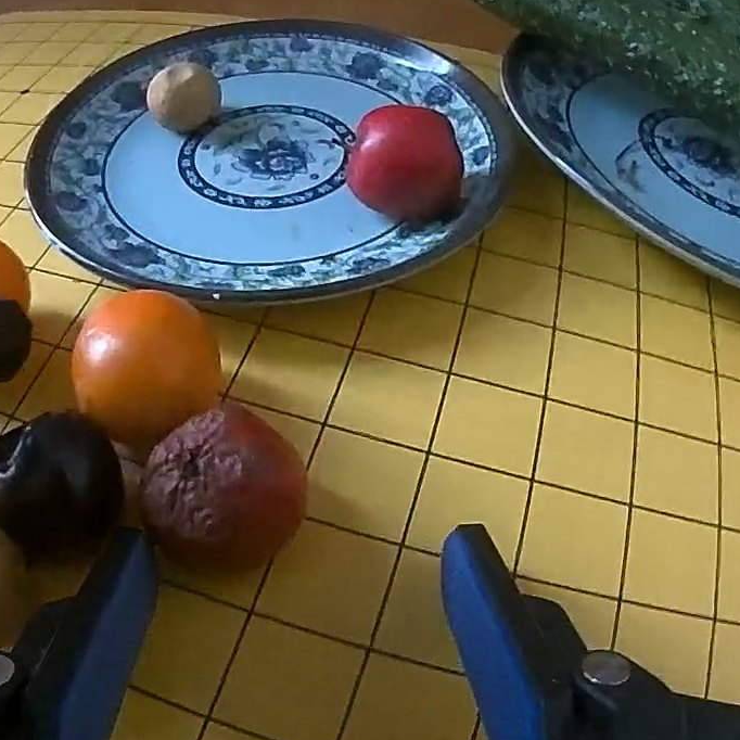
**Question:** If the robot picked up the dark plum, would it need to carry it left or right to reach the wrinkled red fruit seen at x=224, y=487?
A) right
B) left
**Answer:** A

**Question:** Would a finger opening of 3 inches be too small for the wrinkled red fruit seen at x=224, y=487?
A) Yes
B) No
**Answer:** B

